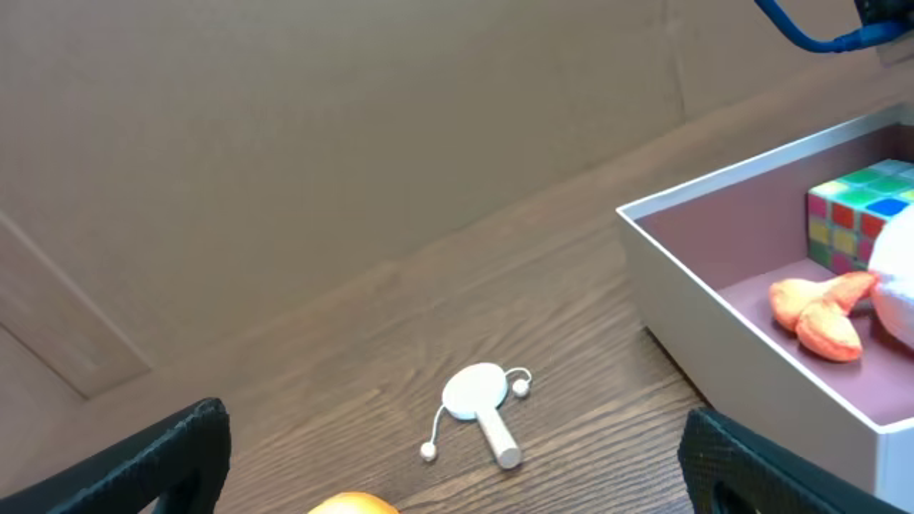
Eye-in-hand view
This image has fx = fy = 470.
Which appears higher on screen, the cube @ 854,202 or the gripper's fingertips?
The cube @ 854,202.
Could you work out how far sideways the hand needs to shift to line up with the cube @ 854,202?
0.237 m to the right.
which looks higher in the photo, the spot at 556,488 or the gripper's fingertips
The gripper's fingertips.
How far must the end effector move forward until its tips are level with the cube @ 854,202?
0.192 m.
